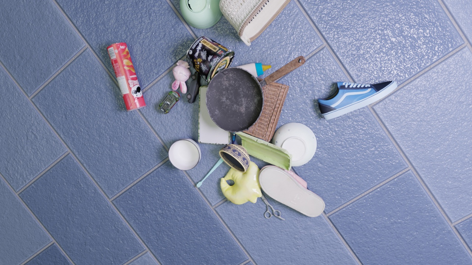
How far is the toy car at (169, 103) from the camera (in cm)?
119.6
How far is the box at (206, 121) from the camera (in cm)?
117.5
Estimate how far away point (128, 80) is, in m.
1.147
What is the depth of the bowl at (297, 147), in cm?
114.2
